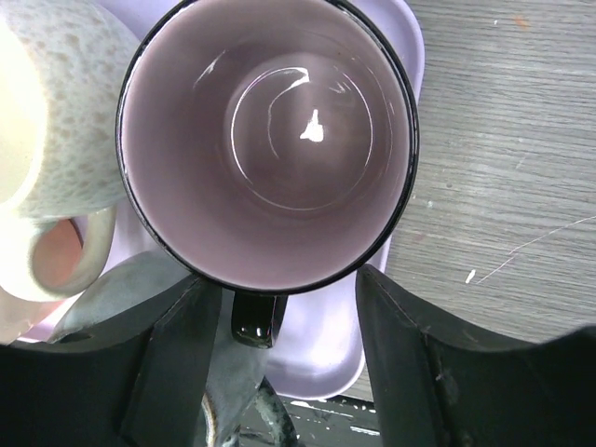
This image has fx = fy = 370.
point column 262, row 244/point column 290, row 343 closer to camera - point column 262, row 244
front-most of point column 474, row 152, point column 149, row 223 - point column 149, row 223
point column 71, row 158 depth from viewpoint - 125 mm
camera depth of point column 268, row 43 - 129 mm
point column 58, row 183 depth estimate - 126 mm
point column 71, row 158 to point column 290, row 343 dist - 156 mm
